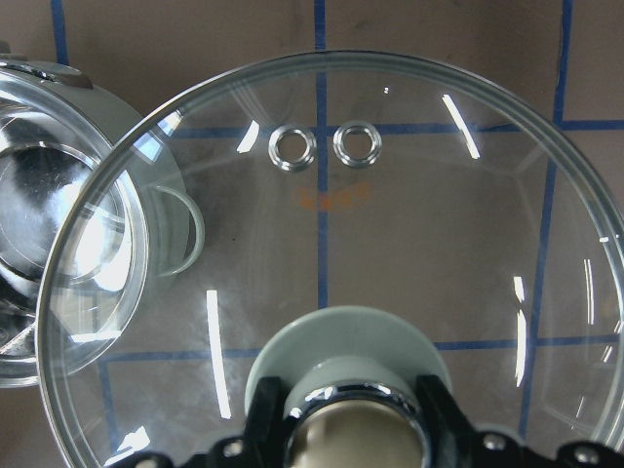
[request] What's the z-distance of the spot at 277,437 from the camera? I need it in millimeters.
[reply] 123
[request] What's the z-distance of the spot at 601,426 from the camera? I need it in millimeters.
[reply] 221
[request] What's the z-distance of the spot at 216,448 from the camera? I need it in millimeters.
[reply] 110
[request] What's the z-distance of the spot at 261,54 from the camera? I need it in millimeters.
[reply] 426
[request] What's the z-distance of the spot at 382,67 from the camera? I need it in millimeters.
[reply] 203
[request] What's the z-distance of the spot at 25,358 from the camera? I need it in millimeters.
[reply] 375
